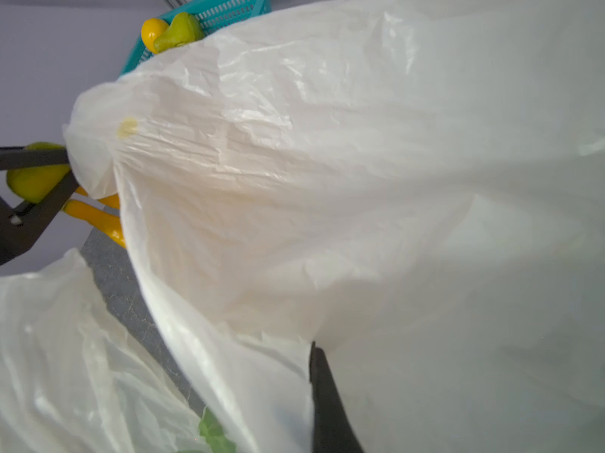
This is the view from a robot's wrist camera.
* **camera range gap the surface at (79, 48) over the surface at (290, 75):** 41.0 cm.
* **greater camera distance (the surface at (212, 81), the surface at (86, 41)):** The surface at (86, 41).
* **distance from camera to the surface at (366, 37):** 10.9 cm.
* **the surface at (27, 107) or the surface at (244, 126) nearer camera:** The surface at (244, 126).
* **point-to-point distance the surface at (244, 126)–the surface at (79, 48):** 66.7 cm.
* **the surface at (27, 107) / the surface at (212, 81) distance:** 63.8 cm.
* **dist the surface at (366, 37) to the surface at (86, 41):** 70.7 cm.
